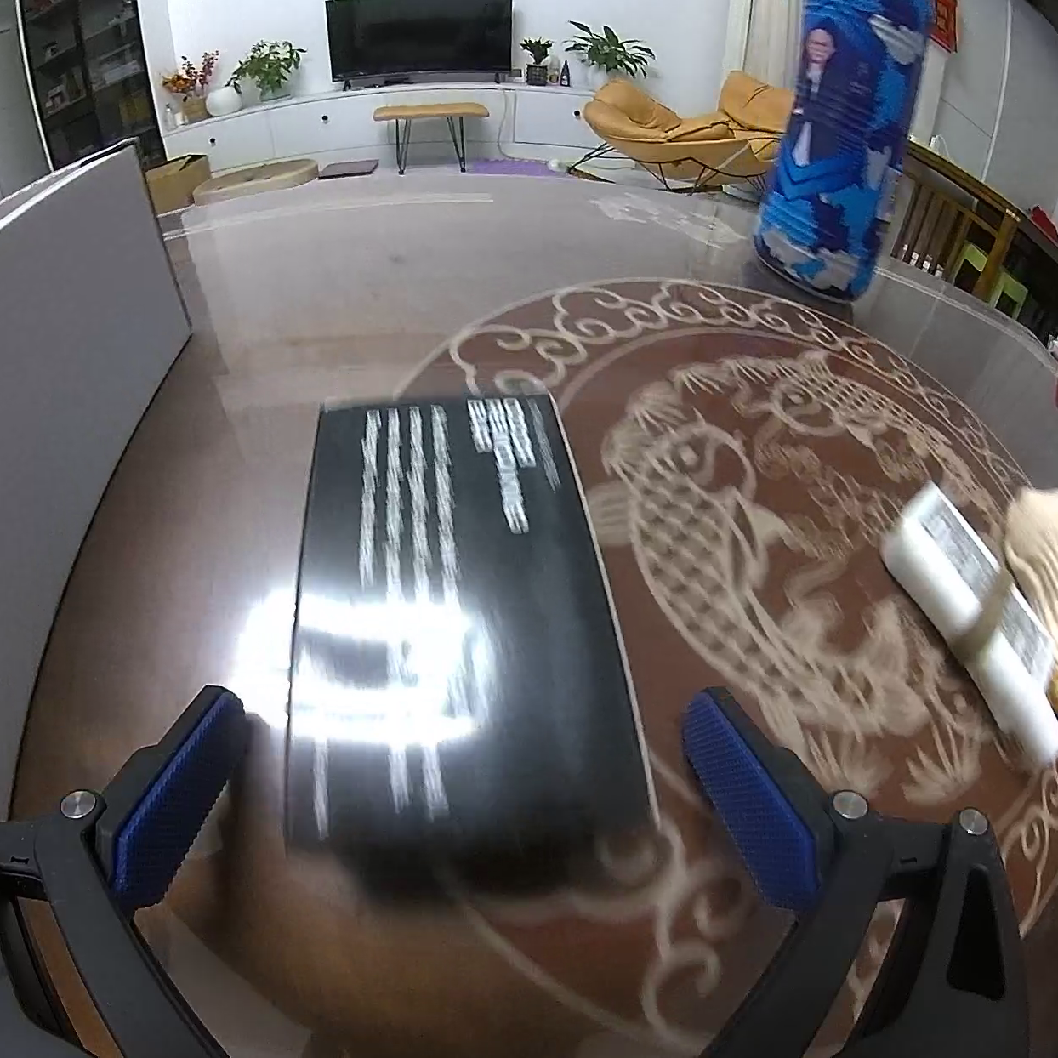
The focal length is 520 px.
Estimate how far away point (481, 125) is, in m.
1.831
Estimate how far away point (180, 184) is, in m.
1.776
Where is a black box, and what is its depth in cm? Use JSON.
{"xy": [463, 698], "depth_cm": 7.9}
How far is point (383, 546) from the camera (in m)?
0.096
